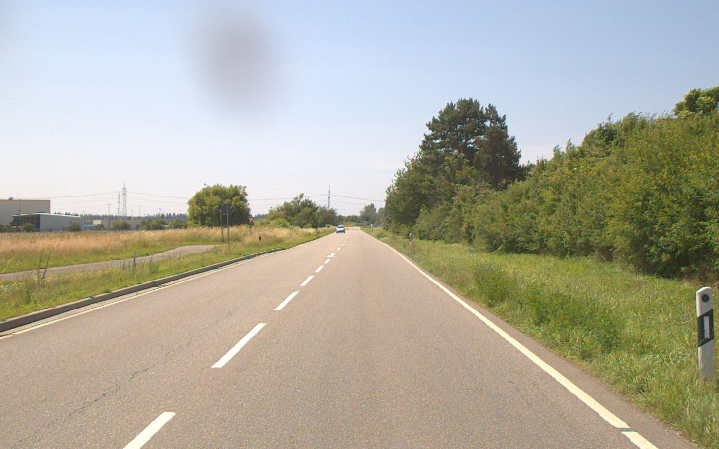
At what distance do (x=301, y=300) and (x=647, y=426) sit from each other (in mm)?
10751

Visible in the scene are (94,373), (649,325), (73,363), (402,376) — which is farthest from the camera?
(649,325)

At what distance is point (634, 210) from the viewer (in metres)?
19.0

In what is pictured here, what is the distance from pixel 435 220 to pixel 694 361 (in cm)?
6734

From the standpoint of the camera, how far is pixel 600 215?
24036mm

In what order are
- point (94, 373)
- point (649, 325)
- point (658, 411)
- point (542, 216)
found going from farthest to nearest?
point (542, 216)
point (649, 325)
point (94, 373)
point (658, 411)

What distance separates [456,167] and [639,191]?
56019mm

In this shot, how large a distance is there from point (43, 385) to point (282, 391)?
2.59 m

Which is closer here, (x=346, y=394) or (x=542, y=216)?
(x=346, y=394)

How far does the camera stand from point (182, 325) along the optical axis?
41.2ft

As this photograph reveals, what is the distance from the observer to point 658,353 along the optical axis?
25.7 feet

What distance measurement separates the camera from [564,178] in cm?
2979

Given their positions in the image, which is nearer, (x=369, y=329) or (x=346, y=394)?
(x=346, y=394)

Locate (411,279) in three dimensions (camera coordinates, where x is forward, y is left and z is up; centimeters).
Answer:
(2254, -149, -150)

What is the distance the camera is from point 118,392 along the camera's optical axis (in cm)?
758

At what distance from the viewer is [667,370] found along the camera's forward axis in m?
7.17

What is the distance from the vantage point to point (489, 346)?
999 centimetres

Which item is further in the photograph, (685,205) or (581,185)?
(581,185)

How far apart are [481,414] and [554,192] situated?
24.9m

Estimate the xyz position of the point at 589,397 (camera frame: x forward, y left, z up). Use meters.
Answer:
(7.01, -2.05, -1.46)

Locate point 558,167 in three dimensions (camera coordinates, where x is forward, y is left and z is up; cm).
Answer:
(3045, -767, 210)

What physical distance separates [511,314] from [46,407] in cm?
816

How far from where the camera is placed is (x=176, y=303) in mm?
16579
